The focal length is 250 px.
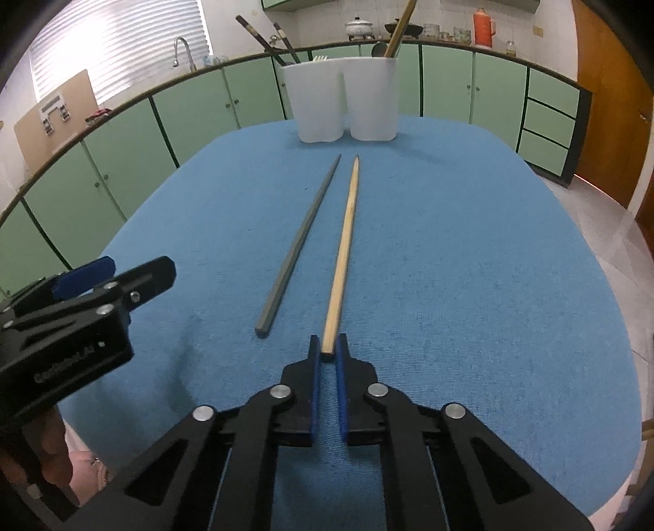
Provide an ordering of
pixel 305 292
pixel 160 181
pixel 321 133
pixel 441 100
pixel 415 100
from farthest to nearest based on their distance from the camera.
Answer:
pixel 415 100, pixel 441 100, pixel 160 181, pixel 321 133, pixel 305 292

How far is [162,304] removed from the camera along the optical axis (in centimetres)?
15.8

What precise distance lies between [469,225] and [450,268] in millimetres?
53

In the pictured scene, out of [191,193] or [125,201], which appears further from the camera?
[125,201]

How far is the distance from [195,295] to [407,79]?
1886 millimetres

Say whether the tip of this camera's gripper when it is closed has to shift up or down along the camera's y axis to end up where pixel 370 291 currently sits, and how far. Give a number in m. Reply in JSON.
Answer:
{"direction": "up", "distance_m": 0.029}

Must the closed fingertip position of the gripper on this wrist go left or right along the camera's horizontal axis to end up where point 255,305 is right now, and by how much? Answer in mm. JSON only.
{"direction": "left", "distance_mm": 44}

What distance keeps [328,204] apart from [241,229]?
77 millimetres

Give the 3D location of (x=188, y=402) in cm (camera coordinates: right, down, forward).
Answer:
(-7.5, 6.7, 10.9)

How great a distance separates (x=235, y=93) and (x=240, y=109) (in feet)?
0.407

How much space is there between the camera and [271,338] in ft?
0.430

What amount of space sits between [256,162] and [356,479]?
0.340m

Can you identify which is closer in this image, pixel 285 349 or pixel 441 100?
pixel 285 349

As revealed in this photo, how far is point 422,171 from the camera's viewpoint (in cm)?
23.0

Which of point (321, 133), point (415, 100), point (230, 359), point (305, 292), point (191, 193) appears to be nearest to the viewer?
point (230, 359)

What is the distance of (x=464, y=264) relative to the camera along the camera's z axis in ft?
0.477

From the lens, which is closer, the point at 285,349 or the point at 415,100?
the point at 285,349

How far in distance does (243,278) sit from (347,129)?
0.287 m

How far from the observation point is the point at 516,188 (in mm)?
201

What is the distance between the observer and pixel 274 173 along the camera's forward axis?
26.4 centimetres

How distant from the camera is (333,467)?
0.084 m

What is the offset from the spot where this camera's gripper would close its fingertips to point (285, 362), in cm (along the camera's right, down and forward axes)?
(-2.2, 0.6, -0.9)

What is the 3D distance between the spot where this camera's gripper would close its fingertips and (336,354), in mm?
18

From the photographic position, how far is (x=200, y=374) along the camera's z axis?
4.72 inches

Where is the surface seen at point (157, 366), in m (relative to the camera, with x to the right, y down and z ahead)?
(-0.107, 0.056, 0.124)

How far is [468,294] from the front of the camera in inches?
5.15

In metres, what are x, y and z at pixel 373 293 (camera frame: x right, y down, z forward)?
(0.026, 0.009, 0.141)
